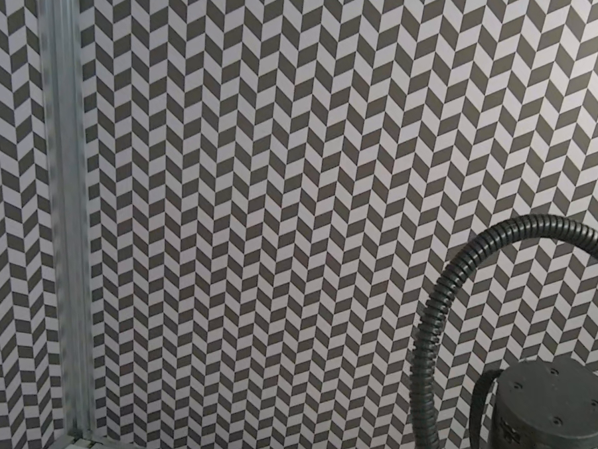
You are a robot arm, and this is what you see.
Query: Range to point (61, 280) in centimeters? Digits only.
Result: 71.9
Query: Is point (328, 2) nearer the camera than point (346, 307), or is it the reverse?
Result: point (328, 2)
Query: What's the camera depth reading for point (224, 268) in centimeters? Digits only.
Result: 67.5
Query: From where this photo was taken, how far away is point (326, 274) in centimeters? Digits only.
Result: 63.5
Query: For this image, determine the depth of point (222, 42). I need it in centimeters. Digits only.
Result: 59.5
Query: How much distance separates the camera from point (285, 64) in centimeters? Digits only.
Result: 57.8
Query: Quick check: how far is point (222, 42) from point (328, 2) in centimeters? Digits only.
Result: 14.1
